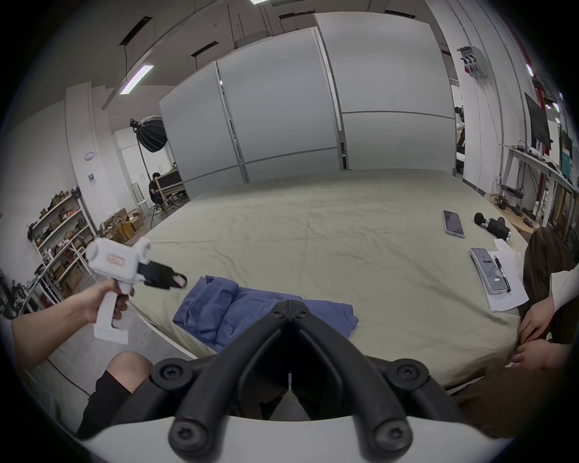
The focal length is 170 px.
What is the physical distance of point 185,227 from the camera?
2.715 feet

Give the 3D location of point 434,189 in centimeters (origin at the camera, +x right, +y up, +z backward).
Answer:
(72.4, 21.2, -63.6)

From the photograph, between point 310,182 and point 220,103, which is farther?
point 220,103

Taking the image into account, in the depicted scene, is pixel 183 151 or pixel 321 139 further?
pixel 183 151

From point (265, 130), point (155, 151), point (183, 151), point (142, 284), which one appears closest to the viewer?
point (142, 284)

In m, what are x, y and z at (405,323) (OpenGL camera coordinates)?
(0.219, -0.173, -0.244)

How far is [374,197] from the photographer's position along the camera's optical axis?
0.672 m

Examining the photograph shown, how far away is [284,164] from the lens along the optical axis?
158.5 centimetres

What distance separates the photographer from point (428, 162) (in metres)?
1.185

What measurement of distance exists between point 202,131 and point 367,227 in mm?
1916

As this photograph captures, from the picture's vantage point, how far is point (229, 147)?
62.23 inches

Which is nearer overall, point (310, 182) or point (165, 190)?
point (310, 182)

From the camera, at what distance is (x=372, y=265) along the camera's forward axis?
38.5 centimetres

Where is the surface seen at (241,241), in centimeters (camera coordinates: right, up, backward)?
(-17.0, -3.3, -59.5)

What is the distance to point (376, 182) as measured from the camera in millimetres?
815

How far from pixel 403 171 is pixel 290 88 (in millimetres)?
1159

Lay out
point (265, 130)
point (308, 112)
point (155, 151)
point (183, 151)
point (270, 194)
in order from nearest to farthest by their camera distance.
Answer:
point (270, 194) → point (308, 112) → point (265, 130) → point (183, 151) → point (155, 151)

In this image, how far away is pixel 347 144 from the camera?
1331mm

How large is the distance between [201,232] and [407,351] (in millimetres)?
832

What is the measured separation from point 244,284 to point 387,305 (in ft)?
1.123

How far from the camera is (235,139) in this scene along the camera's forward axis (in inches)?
60.20

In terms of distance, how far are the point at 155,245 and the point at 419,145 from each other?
6.968 ft

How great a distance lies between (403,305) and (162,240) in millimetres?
1042
